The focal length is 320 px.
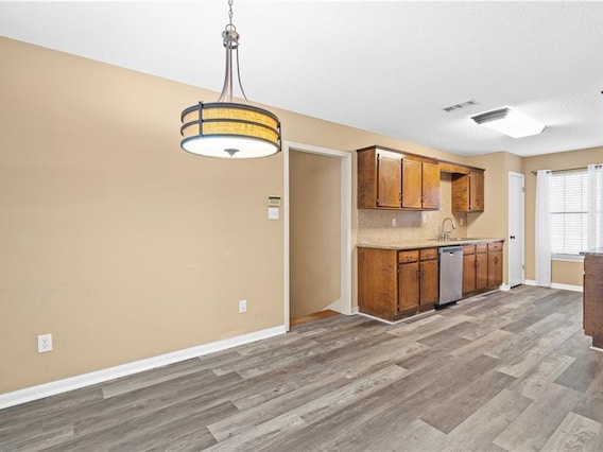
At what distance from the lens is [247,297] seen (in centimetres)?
341

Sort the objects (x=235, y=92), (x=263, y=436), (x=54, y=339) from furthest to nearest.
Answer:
1. (x=235, y=92)
2. (x=54, y=339)
3. (x=263, y=436)

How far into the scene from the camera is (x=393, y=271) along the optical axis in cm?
395

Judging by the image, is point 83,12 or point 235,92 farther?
point 235,92

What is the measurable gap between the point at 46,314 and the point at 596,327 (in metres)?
4.84

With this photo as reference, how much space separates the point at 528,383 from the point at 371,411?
52.5 inches

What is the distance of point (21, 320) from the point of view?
7.61 feet

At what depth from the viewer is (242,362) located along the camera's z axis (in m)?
2.92

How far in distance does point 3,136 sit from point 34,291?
44.2 inches

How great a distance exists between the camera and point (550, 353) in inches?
118

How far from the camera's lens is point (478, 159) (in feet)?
20.5

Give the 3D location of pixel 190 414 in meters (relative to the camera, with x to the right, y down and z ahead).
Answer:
(-0.75, 1.27, 2.16)

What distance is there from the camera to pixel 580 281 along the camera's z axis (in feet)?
18.4

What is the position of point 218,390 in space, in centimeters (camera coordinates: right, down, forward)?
(-64, 126, 245)

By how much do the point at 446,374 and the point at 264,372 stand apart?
1526 millimetres

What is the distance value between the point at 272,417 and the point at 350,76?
9.21 feet

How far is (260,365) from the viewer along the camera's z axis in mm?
2857

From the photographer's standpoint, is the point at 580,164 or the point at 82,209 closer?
the point at 82,209

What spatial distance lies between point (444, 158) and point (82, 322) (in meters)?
5.86

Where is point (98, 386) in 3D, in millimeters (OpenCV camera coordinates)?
(-1591, 1260, 2520)

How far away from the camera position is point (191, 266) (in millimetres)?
3050

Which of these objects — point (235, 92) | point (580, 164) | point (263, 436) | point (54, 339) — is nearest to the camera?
point (263, 436)
